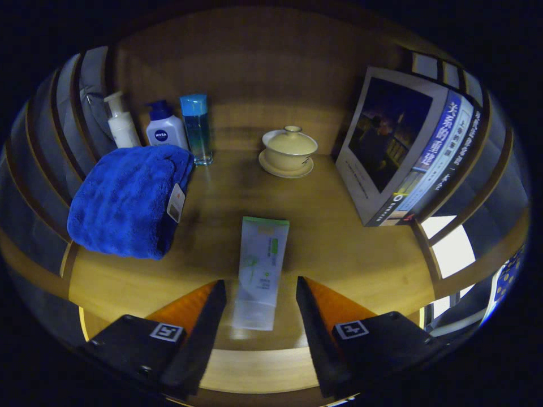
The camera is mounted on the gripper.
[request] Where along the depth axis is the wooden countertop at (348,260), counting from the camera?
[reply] 0.231 m
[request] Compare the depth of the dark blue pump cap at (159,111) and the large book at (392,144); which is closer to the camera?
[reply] the large book
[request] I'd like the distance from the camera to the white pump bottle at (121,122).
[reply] 0.225 m
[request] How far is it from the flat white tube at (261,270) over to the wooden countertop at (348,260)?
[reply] 0.121 m
